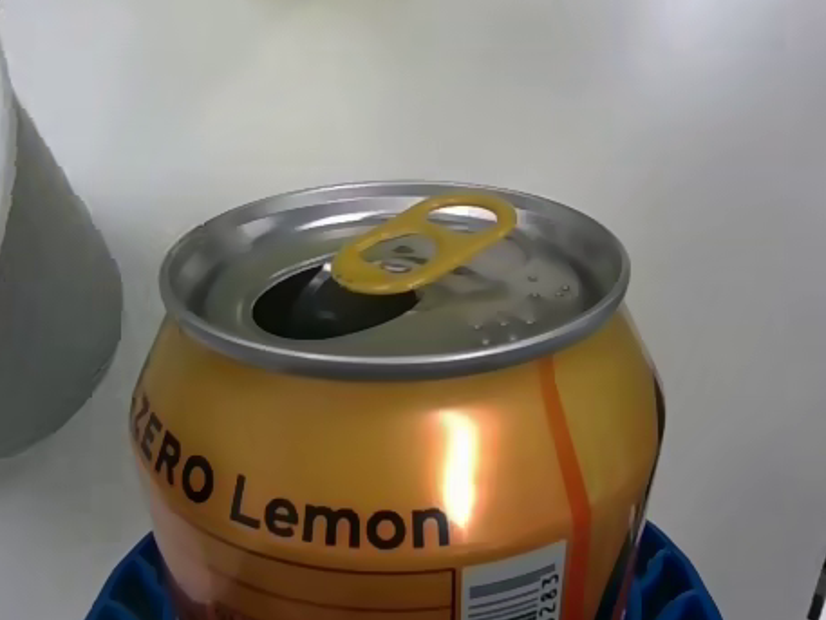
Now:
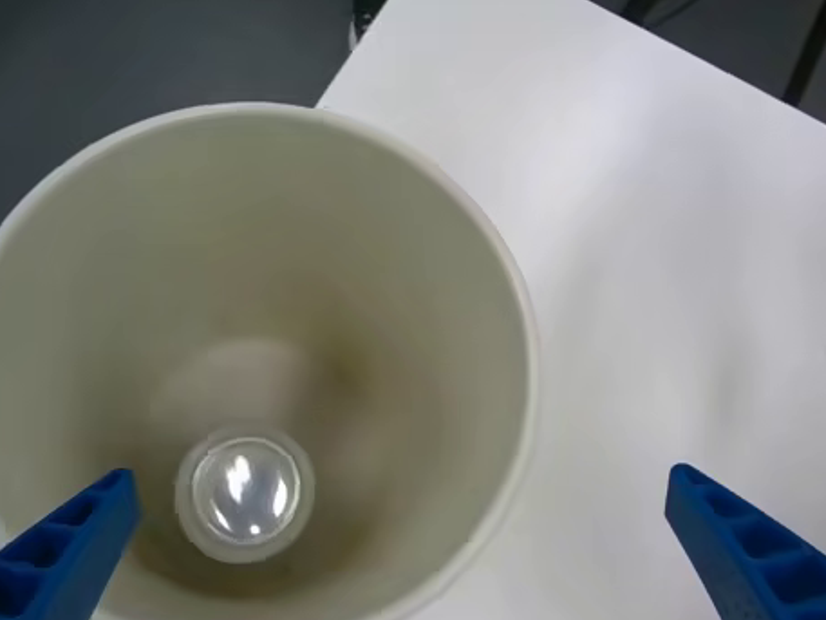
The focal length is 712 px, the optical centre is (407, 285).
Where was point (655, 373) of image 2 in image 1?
out of view
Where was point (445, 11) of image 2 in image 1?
out of view
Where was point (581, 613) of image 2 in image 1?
[583, 51]
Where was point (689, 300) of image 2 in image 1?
out of view
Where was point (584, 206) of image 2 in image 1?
out of view
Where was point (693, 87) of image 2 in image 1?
out of view
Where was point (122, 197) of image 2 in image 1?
out of view
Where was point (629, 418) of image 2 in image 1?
out of view
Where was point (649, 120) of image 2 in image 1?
out of view
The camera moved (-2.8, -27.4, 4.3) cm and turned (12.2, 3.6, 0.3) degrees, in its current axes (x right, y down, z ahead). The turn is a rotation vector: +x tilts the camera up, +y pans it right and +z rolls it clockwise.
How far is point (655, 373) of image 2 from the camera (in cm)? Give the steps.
Same point in image 1: out of view, so can't triangulate
Estimated depth ≈ 56.3 cm
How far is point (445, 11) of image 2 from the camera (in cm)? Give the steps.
Same point in image 1: out of view, so can't triangulate
Estimated depth ≈ 67.2 cm
